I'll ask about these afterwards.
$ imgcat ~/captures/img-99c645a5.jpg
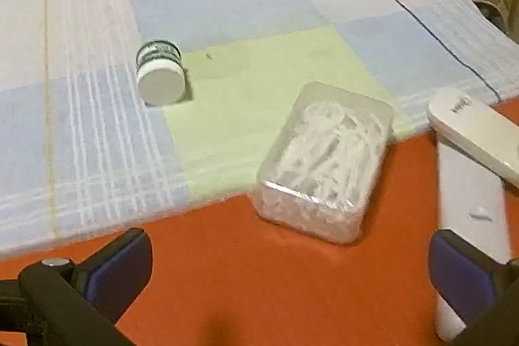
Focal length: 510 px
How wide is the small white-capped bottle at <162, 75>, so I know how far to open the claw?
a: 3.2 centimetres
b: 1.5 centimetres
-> a
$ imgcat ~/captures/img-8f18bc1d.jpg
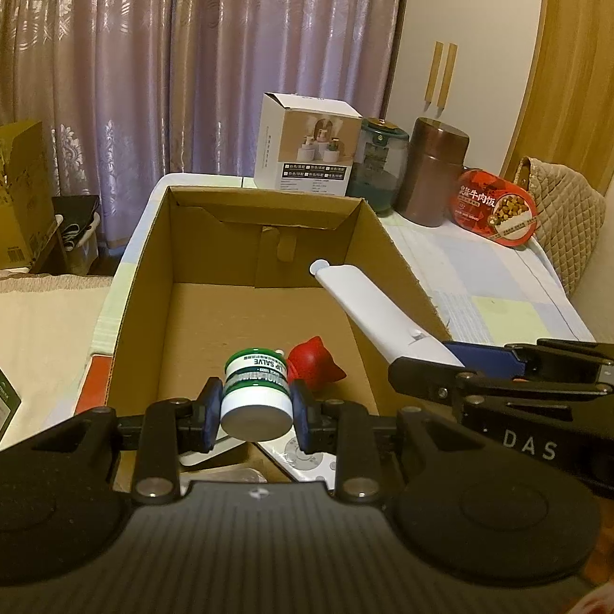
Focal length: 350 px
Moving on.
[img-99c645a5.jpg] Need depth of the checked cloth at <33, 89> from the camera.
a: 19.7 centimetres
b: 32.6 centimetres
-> b
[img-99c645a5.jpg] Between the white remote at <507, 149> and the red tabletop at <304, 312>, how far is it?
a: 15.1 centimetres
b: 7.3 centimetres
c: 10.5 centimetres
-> a
